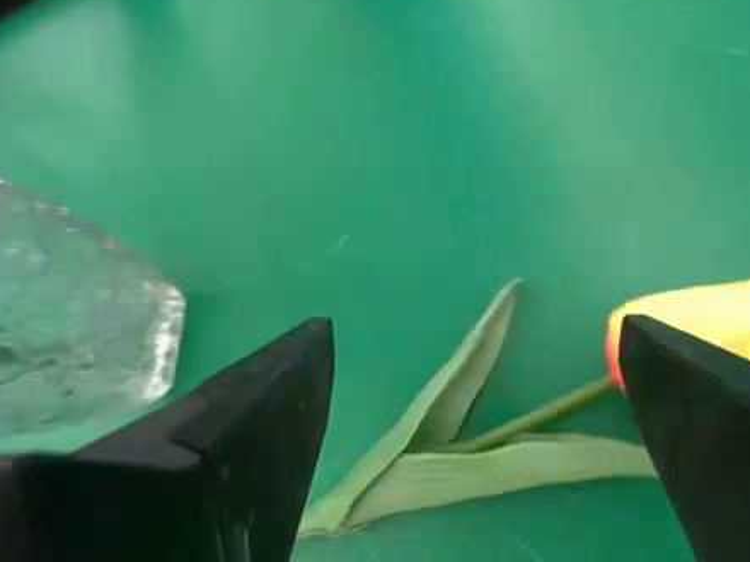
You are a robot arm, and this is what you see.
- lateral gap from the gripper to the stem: 0.032 m right
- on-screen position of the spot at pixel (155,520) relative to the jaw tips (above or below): below
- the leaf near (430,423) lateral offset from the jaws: 0.007 m left
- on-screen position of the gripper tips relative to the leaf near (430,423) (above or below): above
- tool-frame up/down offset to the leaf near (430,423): 0.057 m down
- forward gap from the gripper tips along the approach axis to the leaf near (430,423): 0.050 m
